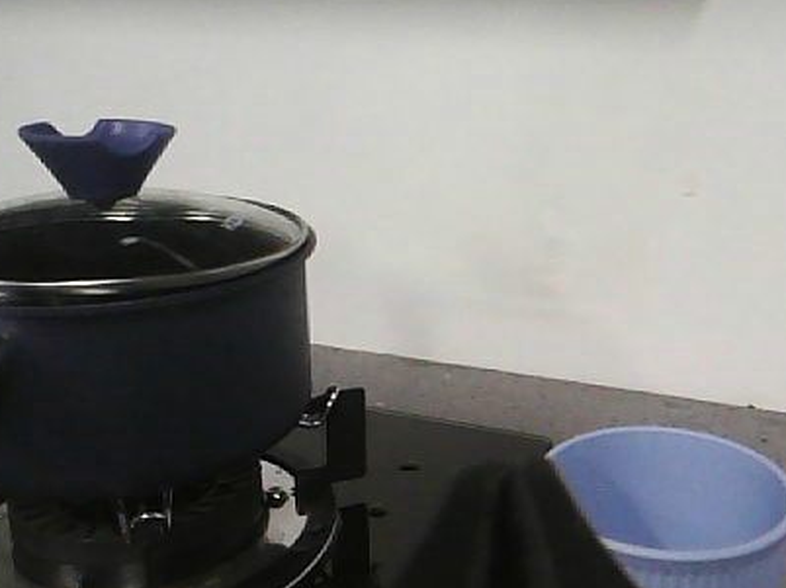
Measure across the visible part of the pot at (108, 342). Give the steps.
Real size ≈ 15.6 cm
Opposite edges: (95, 127), (95, 497)
Apparent size = 497 - 127 = 370 px
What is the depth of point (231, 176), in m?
0.702
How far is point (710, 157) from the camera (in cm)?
58.4
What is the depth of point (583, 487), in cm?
33.9
